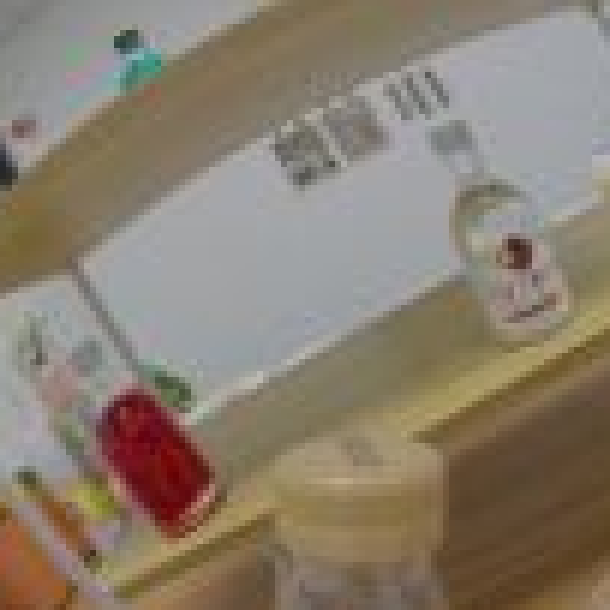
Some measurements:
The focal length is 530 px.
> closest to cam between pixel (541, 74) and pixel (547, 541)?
Pixel (547, 541)
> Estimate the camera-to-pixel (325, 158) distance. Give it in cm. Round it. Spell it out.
One hundred ninety-seven centimetres
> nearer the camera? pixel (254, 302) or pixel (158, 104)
Pixel (158, 104)
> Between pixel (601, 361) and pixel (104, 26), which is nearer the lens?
Pixel (601, 361)
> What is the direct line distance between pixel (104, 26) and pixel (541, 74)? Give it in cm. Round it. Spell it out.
One hundred eighty-two centimetres
